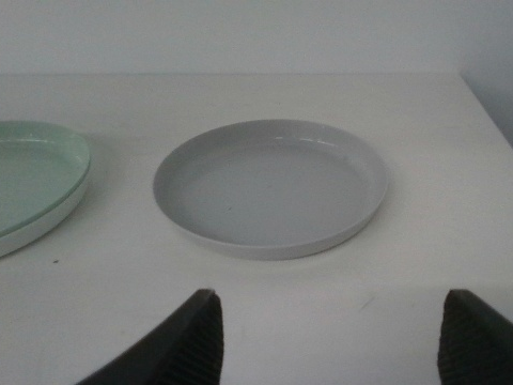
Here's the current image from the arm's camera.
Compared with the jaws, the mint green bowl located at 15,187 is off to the left.
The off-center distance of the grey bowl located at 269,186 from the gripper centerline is 4.1 cm left.
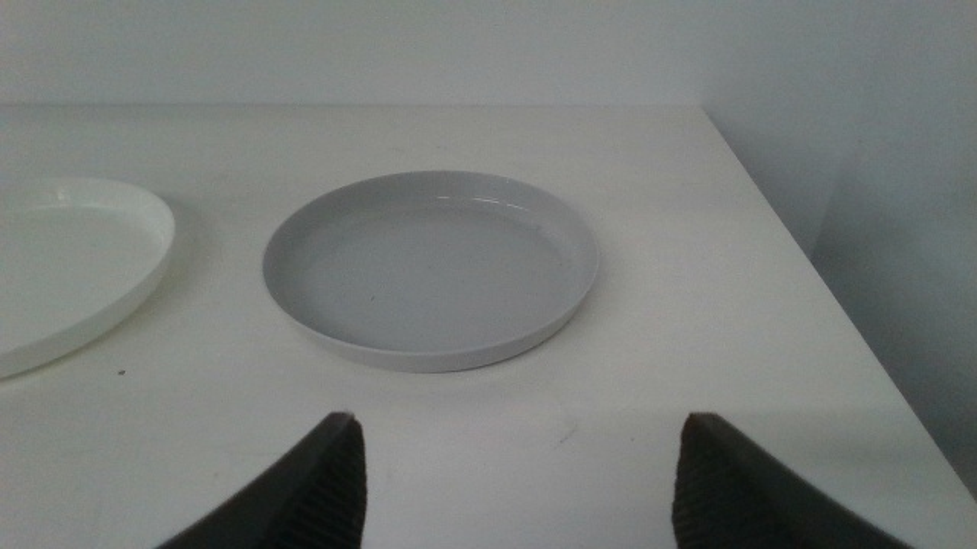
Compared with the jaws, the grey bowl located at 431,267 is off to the left.
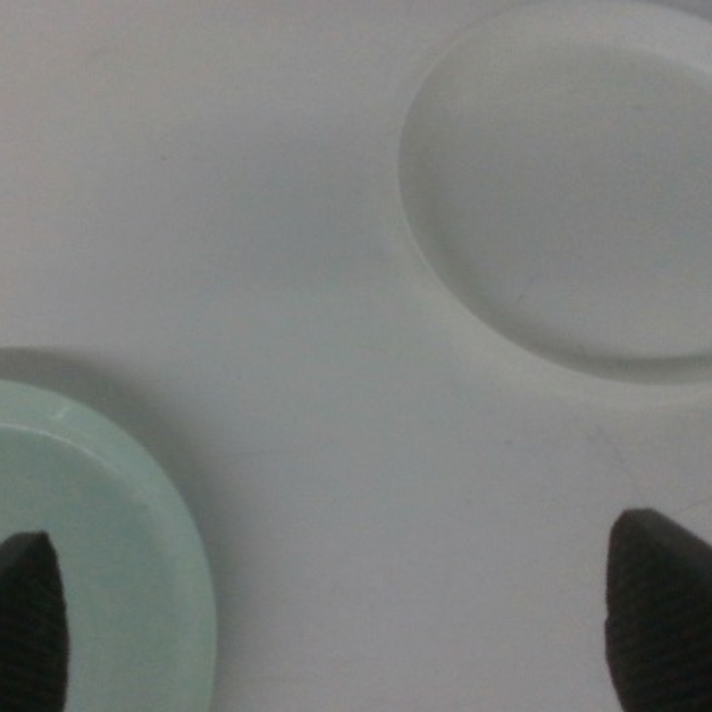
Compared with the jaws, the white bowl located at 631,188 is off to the right.
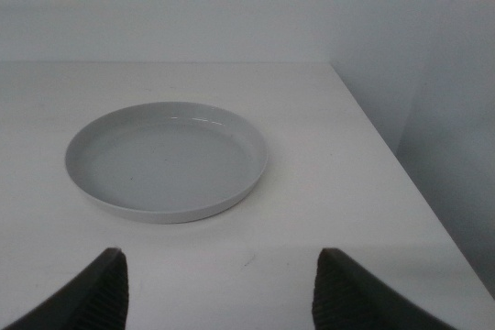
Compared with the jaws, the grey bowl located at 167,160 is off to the left.
